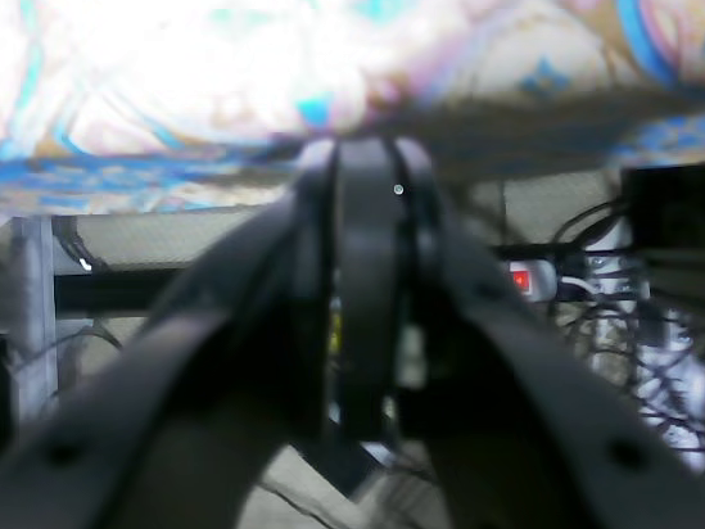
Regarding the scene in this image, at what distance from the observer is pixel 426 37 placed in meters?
0.178

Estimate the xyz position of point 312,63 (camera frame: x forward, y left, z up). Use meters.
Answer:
(0.185, 0.011, 0.054)

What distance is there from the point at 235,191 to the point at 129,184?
36 mm

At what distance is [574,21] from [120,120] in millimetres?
126

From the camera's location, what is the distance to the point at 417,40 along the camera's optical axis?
178 millimetres

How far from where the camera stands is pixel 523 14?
173 millimetres

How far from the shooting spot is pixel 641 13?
16.8cm

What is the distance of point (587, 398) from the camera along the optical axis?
0.072 meters

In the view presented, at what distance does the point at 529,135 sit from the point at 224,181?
98 mm

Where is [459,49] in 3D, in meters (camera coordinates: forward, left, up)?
(0.177, -0.028, 0.056)

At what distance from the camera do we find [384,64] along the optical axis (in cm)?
18.1

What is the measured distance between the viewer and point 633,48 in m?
0.169

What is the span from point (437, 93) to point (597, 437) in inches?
5.13

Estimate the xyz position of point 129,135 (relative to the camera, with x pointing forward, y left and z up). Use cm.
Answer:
(19.9, 6.4, 3.7)

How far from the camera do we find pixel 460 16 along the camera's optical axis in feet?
0.576

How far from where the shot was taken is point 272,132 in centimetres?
19.2
